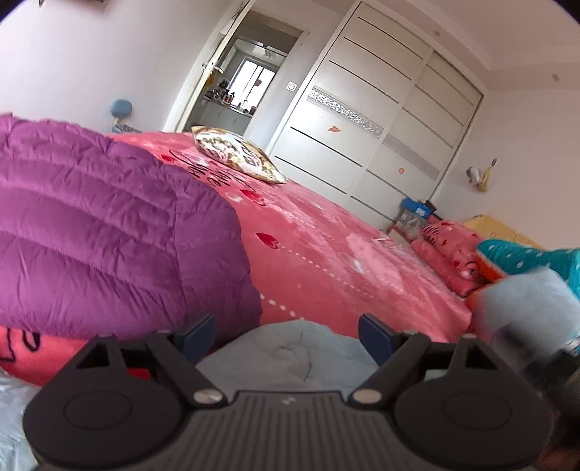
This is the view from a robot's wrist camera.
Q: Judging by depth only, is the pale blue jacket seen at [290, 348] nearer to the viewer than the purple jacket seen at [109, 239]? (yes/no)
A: no
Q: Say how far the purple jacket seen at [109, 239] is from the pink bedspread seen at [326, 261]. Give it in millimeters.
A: 449 mm
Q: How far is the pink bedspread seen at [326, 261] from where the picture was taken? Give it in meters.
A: 0.572 m
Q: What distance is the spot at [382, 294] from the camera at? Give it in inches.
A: 23.2 in
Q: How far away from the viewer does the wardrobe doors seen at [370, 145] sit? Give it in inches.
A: 83.9 in
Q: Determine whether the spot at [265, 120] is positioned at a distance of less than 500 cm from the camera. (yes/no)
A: yes
